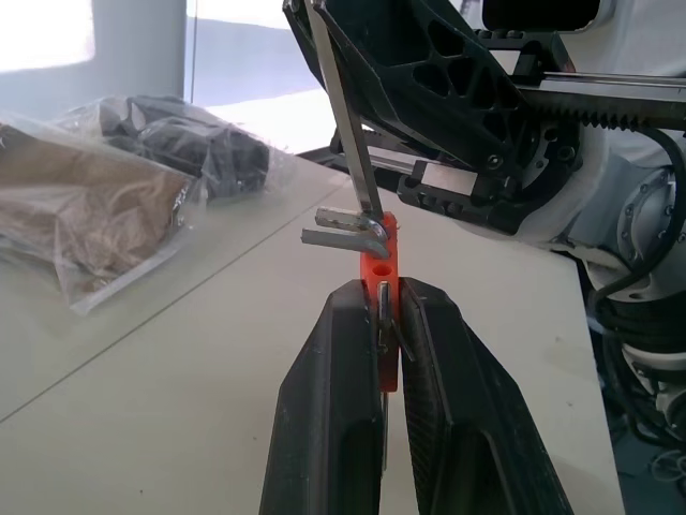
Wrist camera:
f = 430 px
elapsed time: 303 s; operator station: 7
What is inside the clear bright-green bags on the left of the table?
The bags are colourless, not green; they hold brown and dark items.
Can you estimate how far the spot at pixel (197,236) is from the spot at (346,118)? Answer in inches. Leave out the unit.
16.0
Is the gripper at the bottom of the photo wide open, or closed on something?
Closed on something
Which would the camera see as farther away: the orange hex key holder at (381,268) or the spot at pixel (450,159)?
spot at pixel (450,159)
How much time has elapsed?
303 s
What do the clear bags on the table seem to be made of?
Thin transparent plastic
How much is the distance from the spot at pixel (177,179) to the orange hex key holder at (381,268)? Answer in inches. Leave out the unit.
15.1
